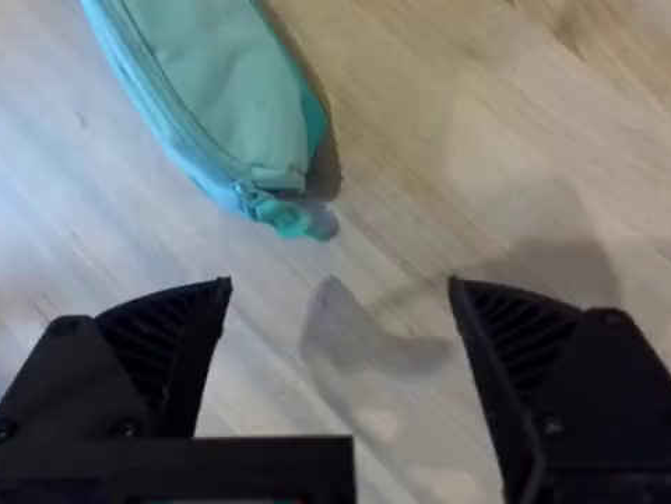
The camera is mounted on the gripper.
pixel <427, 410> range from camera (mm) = 280
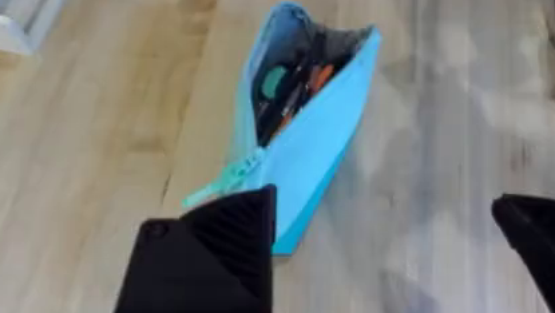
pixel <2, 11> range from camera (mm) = 503
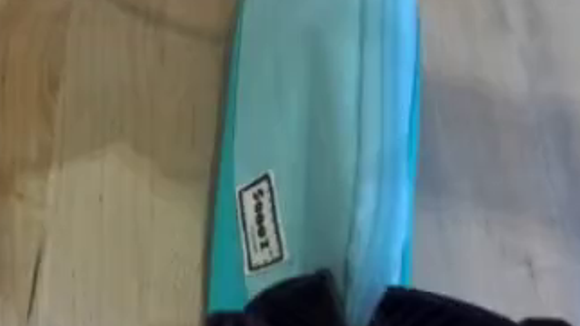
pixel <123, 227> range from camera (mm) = 263
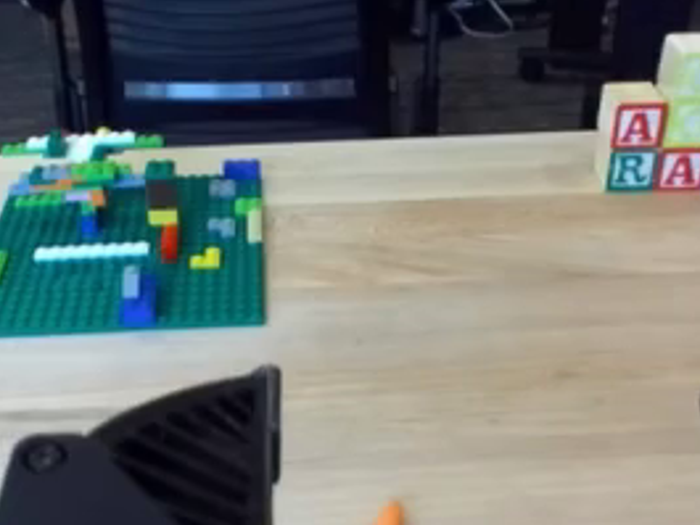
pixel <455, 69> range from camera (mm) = 3047
